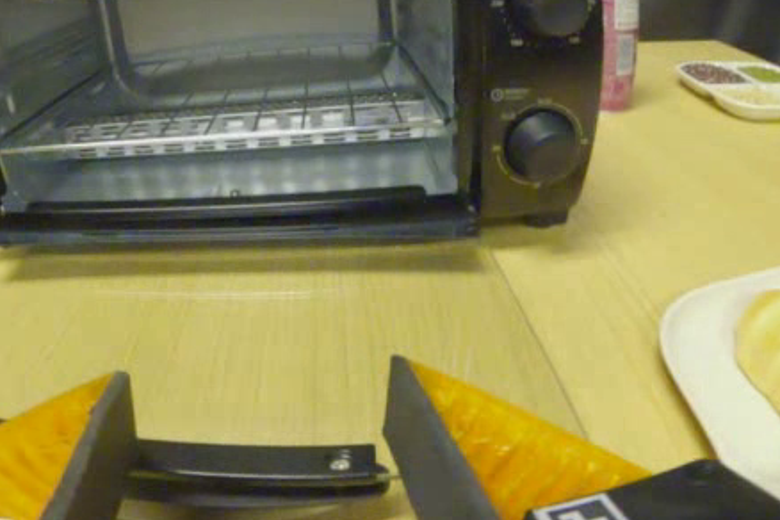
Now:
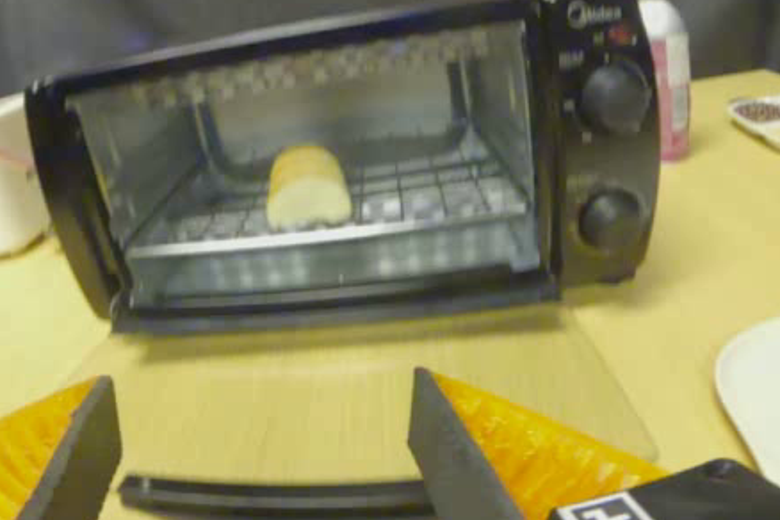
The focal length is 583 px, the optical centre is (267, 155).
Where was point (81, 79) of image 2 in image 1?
out of view
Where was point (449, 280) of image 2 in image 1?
[354, 202]
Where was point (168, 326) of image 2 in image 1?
[39, 238]
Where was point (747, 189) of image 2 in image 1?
[692, 147]
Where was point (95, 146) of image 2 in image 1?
out of view
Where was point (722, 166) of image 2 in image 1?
[666, 121]
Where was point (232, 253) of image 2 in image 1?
[121, 162]
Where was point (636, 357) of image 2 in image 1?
[566, 309]
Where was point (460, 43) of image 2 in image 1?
out of view
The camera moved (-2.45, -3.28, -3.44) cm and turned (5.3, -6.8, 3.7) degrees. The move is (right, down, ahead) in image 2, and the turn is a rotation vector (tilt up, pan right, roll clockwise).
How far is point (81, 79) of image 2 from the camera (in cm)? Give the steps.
Match in image 1: out of view, so can't triangulate
Estimated depth ≈ 31.3 cm
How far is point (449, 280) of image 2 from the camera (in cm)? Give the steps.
Match in image 1: (354, 202)
Lens distortion: too large to triangulate
Estimated depth ≈ 32.1 cm
